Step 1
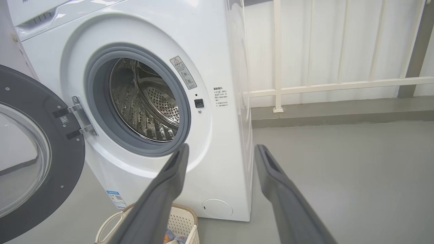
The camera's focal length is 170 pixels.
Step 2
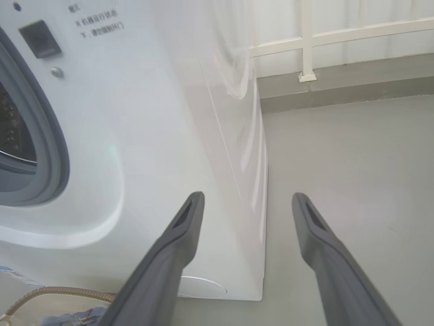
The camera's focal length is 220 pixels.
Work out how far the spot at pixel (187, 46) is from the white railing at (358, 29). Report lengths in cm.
approximately 87.7 centimeters
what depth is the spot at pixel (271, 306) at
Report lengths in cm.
approximately 38.2 centimeters
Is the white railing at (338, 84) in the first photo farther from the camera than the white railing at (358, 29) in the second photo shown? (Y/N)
Y
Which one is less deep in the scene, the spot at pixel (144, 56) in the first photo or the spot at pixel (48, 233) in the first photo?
the spot at pixel (144, 56) in the first photo
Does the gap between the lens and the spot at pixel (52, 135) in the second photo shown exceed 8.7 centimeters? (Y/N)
Y
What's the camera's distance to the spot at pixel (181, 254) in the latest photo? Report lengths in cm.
approximately 7.3 centimeters
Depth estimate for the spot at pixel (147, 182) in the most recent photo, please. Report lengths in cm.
approximately 20.6 centimeters
